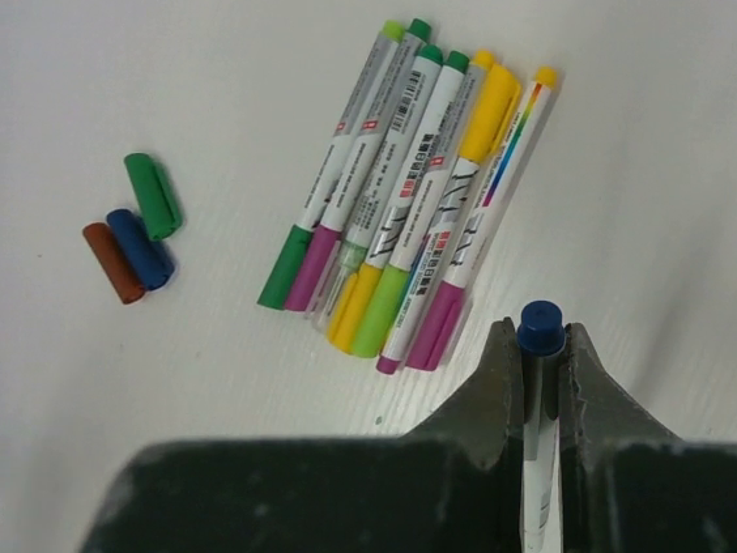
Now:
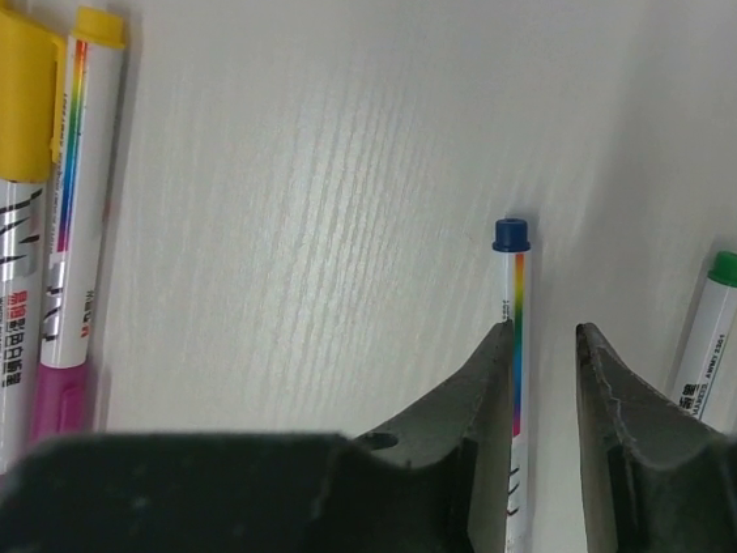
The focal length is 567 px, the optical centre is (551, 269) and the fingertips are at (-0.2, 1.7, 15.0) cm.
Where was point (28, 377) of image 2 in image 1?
[430, 292]
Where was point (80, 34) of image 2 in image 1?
[538, 80]
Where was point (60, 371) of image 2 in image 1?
[453, 289]
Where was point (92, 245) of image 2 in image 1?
[500, 208]
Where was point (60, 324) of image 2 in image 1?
[465, 256]
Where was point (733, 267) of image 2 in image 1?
out of view
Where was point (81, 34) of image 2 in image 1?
[538, 80]
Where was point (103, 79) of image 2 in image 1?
[541, 105]
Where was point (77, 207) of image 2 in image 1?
[503, 180]
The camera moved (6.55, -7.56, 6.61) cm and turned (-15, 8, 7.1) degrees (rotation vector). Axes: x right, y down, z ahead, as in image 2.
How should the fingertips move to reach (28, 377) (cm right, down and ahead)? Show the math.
Match in image 1: (430, 292)
Lens distortion: small
With the camera's turn undone = (430, 292) rotated by (15, -8, -7.1) degrees = (335, 161)
Shift in x = 335 − 28 = 307 px
Pixels from centre = 335 − 551 = -216 px
Depth = (focal length × move right − pixels from centre × move ahead) ÷ shift = (567 × 6.55 − (-216) × 6.61) ÷ 307 = (3713.85 − (-1427.76)) ÷ 307 = 5141.61 ÷ 307 = 16.7 cm
Right of the camera ≈ -15.6 cm
Down from the camera ≈ 3.2 cm
From the fingertips = (right, down, depth) − fingertips = (-15.6, 3.2, 16.7) − (-0.2, 1.7, 15.0) = (-15.4, 1.5, 1.7) cm
Would closing now pinch that exact spot? no
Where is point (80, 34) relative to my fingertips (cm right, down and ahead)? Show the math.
Match in image 1: (538, 80)
Lens distortion: small
With the camera's turn undone = (538, 80) rotated by (15, -8, -7.1) degrees = (413, -101)
Shift in x = 413 − 80 = 333 px
Pixels from centre = 413 − 551 = -138 px
Depth = (focal length × move right − pixels from centre × move ahead) ÷ shift = (567 × 6.55 − (-138) × 6.61) ÷ 333 = (3713.85 − (-912.18)) ÷ 333 = 4626.03 ÷ 333 = 13.9 cm
Right of the camera ≈ -11.7 cm
Down from the camera ≈ -5.8 cm
From the fingertips = (right, down, depth) − fingertips = (-11.7, -5.8, 13.9) − (-0.2, 1.7, 15.0) = (-11.5, -7.5, -1.1) cm
Would closing now pinch that exact spot? no
